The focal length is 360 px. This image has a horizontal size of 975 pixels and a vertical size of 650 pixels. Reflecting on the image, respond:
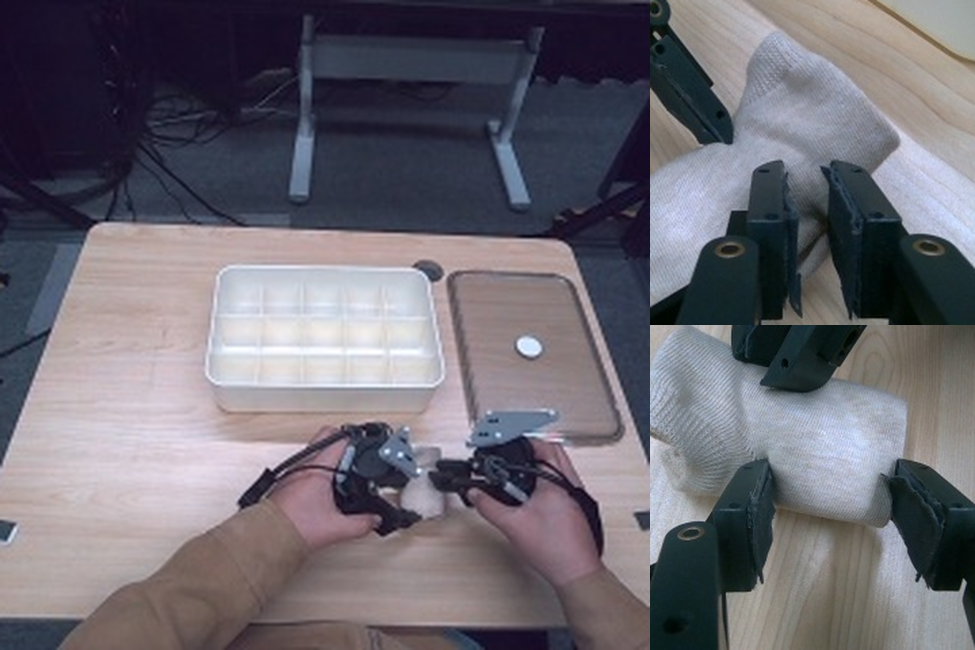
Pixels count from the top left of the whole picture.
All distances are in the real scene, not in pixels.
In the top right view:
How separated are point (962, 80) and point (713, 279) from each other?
0.14 meters

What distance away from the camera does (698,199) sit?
0.313 feet

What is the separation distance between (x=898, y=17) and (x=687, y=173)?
124mm

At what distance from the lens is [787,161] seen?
0.303 ft

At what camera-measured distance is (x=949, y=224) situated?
0.13 metres

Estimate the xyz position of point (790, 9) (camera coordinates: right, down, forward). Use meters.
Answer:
(-0.011, -0.075, 0.177)

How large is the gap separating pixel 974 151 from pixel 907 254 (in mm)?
96

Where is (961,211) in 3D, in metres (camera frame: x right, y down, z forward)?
(0.053, 0.018, 0.135)

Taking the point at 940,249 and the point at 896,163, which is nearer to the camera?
the point at 940,249

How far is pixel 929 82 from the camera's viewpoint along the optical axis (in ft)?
0.52

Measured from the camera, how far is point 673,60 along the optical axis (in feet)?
0.35

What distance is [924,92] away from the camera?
0.16 meters

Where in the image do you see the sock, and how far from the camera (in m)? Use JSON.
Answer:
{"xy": [773, 148], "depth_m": 0.094}

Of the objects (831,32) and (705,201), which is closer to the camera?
(705,201)

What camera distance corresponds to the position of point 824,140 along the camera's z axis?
9.1 centimetres

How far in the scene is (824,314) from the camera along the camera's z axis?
0.391ft

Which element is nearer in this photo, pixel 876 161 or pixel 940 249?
pixel 940 249
